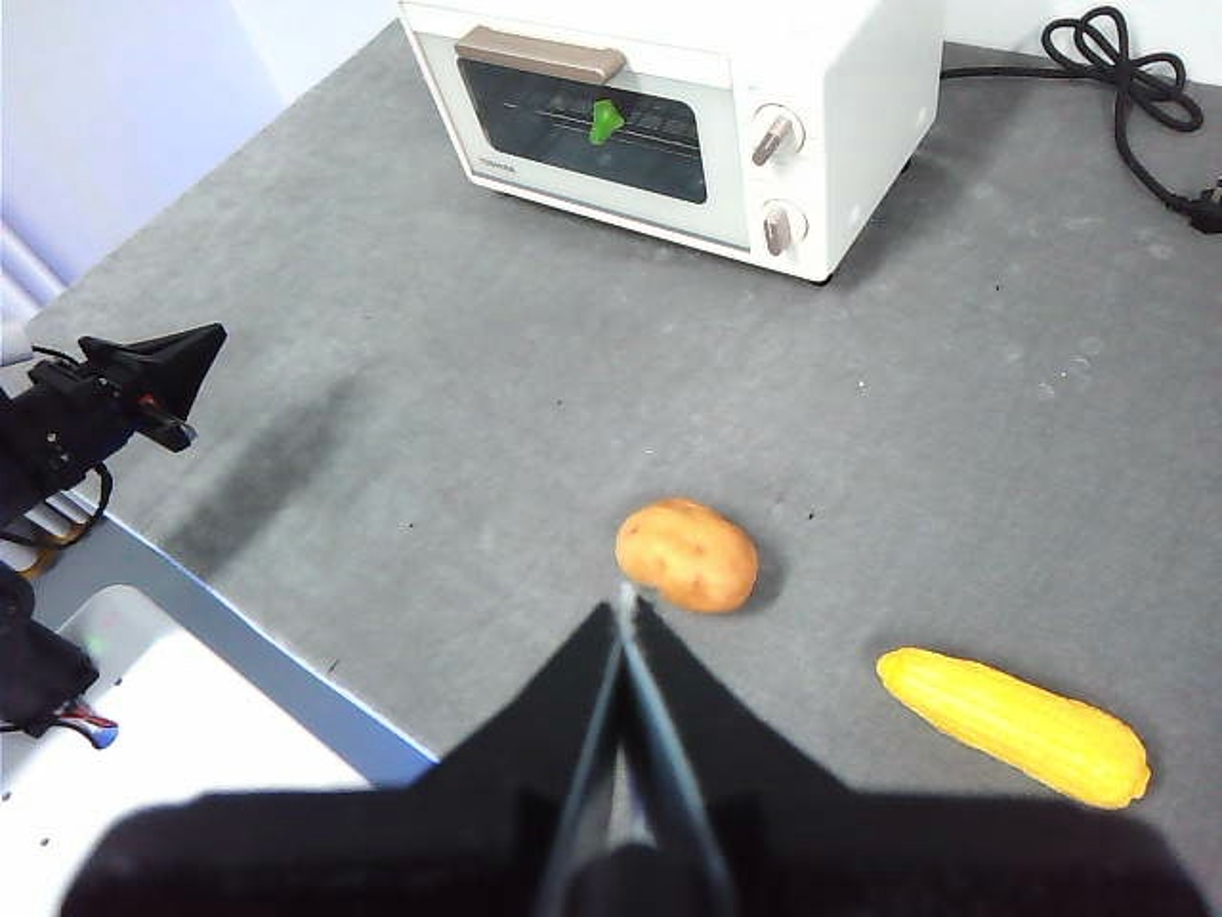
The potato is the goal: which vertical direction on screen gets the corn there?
up
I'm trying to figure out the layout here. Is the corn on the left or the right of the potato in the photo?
right
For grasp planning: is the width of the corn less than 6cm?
yes
